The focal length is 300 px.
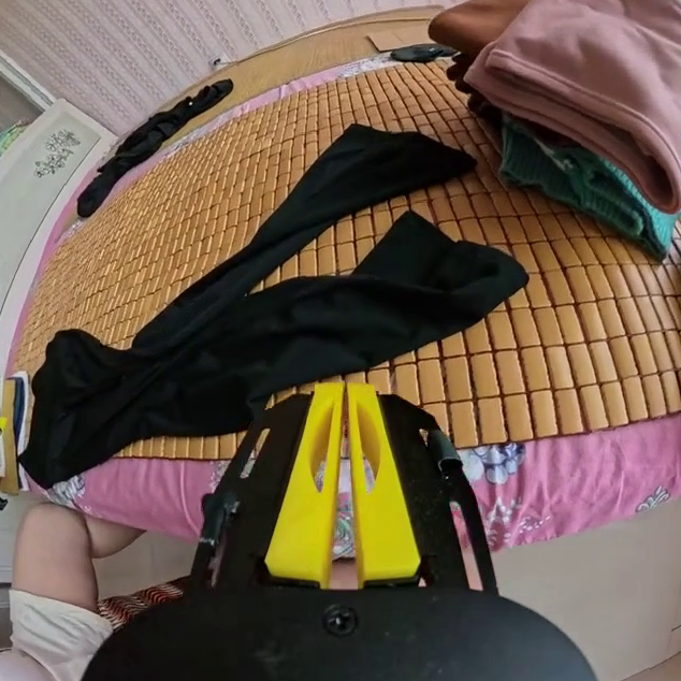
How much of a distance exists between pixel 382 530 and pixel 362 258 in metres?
0.285

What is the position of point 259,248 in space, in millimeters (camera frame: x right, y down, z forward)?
(-100, -115, 358)

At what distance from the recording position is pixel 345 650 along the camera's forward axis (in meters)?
0.032

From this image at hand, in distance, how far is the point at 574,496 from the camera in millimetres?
171

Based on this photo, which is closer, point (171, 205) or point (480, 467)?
point (480, 467)

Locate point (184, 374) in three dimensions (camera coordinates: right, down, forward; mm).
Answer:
(-187, 36, 328)

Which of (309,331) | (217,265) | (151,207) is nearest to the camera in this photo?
(309,331)

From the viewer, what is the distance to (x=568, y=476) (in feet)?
0.579

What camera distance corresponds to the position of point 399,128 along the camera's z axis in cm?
39.9

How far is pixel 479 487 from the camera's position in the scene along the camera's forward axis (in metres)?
0.199

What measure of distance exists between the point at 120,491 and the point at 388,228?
0.479 m

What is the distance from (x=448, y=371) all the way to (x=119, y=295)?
0.569 metres

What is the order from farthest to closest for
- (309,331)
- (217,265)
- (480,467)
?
(217,265) > (309,331) > (480,467)

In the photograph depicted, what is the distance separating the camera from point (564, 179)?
0.833 ft

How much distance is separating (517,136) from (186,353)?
0.475m

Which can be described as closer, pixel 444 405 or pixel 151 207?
pixel 444 405

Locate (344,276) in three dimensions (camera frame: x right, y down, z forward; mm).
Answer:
(3, -59, 275)

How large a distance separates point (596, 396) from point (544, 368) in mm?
53

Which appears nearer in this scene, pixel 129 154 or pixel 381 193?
pixel 381 193

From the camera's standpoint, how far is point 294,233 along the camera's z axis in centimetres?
35.2

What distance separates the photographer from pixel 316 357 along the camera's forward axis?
0.273 metres

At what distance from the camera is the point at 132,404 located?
0.346 m

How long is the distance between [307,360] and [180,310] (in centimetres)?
21.0
